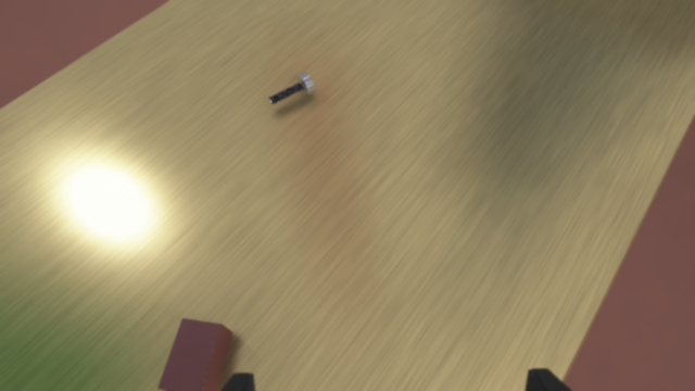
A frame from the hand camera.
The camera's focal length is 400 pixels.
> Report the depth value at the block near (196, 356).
9.4 inches.
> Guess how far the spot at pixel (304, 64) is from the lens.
15.6 inches.
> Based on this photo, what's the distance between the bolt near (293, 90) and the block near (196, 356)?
9.1 inches.
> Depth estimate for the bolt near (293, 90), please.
14.3 inches.
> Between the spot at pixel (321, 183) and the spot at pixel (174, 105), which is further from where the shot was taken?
The spot at pixel (174, 105).
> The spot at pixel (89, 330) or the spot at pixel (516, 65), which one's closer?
The spot at pixel (89, 330).
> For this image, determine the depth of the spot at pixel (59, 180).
13.3 inches.
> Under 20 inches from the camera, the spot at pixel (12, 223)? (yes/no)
Yes.
